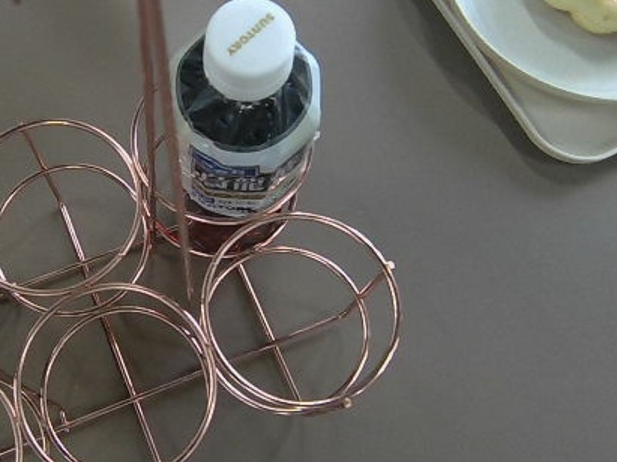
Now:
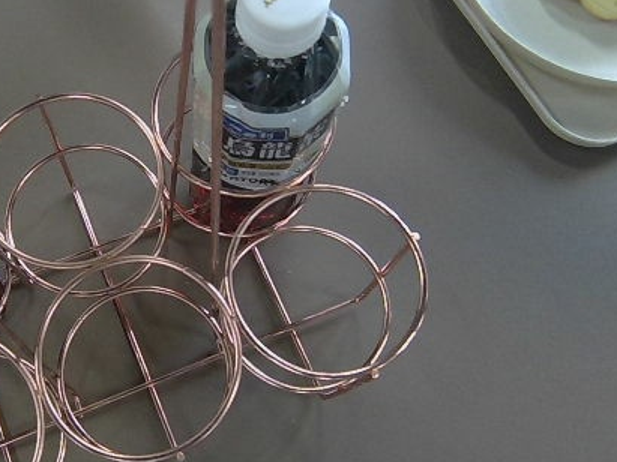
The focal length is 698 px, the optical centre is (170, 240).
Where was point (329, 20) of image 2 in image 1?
[298, 59]
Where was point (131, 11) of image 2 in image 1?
[119, 24]
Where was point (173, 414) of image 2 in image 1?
[157, 428]
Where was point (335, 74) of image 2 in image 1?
[304, 113]
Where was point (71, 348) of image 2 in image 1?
[55, 365]
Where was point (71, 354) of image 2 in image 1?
[55, 370]
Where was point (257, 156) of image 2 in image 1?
[231, 188]
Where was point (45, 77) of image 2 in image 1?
[34, 91]
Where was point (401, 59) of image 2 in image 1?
[389, 73]
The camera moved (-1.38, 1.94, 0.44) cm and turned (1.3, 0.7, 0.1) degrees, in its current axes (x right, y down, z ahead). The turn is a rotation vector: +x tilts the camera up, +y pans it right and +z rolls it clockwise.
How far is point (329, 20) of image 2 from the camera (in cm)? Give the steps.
Same point in image 1: (298, 59)
Lens distortion: small
With the camera's turn undone = (298, 59) rotated by (-1.3, -0.7, -0.1) degrees = (288, 76)
Disparity in y = 76 - 20 = 56 px
Pixels from centre = 76 - 240 = -164 px
Depth = (focal length * move down - pixels from centre * move ahead) / disparity = (698 * 1.94 - (-164) * 0.44) / 56 = (1354.12 - (-72.16)) / 56 = 1426.28 / 56 = 25.5 cm
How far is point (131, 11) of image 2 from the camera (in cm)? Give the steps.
Same point in image 1: (119, 24)
Lens distortion: small
With the camera's turn undone = (119, 24) rotated by (-1.3, -0.7, -0.1) degrees = (110, 41)
Disparity in y = 41 - 11 = 30 px
Pixels from centre = 41 - 240 = -199 px
Depth = (focal length * move down - pixels from centre * move ahead) / disparity = (698 * 1.94 - (-199) * 0.44) / 30 = (1354.12 - (-87.56)) / 30 = 1441.68 / 30 = 48.1 cm
